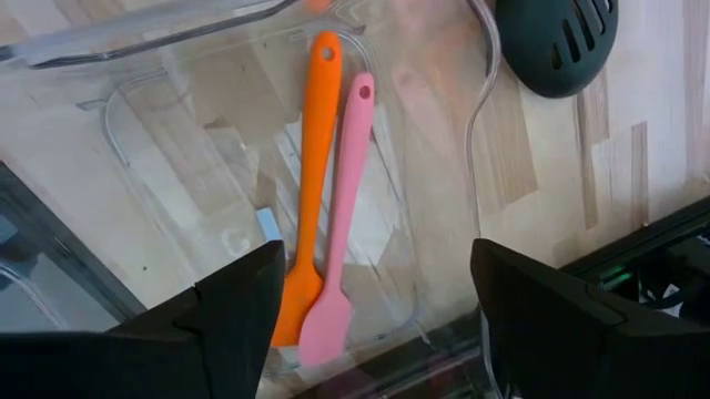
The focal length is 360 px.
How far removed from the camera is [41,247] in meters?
0.20

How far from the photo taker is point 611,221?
0.933 ft

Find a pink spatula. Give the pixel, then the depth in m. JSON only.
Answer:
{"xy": [345, 211], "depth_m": 0.230}

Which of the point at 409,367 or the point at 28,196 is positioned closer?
the point at 28,196

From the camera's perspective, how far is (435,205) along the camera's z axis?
24.5 centimetres

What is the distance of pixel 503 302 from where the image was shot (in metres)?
0.09

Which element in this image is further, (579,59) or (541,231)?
(541,231)

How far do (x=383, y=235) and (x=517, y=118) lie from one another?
0.12 m

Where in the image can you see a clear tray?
(111,144)

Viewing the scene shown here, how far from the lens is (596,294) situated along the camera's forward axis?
0.07 m

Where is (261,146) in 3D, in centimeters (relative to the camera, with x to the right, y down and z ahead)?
(-5.1, -2.9, 20.5)

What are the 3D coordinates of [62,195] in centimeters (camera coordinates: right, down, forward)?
(-15.6, -0.1, 19.4)

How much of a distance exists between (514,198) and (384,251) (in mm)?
99

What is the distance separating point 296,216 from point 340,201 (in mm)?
29

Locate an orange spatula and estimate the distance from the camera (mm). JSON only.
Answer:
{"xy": [313, 166], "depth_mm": 210}

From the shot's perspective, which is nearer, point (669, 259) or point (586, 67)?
point (586, 67)

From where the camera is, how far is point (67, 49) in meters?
0.17

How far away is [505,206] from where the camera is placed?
0.26 metres

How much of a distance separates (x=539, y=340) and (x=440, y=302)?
0.22 m

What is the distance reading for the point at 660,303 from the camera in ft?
0.91
